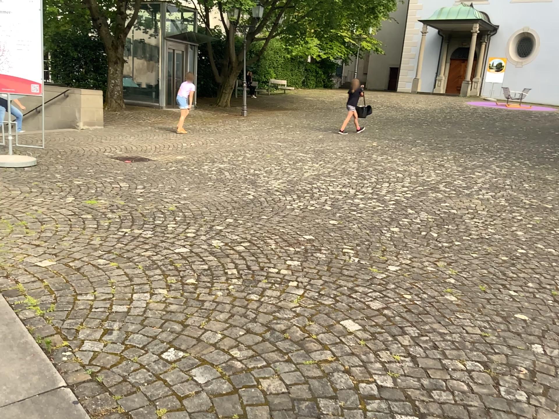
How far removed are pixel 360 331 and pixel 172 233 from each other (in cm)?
202

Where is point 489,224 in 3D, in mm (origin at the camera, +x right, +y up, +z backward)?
(2202, -155, -4781)

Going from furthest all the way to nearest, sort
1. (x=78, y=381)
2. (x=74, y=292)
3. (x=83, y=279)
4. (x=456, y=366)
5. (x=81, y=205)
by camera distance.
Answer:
(x=81, y=205) → (x=83, y=279) → (x=74, y=292) → (x=456, y=366) → (x=78, y=381)

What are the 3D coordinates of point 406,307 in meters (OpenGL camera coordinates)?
(0.79, -0.59, -2.80)

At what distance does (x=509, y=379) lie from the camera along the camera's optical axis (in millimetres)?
2119

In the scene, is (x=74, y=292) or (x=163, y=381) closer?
(x=163, y=381)

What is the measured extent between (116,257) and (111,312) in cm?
88

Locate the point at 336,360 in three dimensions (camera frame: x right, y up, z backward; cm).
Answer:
(28, -70, -216)

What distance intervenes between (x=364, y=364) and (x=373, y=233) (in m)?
2.30

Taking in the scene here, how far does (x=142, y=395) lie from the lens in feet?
5.86

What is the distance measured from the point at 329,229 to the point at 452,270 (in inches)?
48.7

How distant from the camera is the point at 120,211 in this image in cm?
447

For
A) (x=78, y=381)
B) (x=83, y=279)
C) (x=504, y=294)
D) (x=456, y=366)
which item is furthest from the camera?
(x=504, y=294)

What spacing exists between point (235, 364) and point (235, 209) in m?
2.88

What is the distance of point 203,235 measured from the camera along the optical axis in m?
3.92

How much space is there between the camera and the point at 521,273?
141 inches

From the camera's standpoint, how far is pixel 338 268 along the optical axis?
3.39 m

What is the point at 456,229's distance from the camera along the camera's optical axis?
4594mm

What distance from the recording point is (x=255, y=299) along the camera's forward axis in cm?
275

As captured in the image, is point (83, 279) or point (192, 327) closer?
point (192, 327)

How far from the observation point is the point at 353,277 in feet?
10.6

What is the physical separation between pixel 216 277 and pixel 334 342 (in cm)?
102
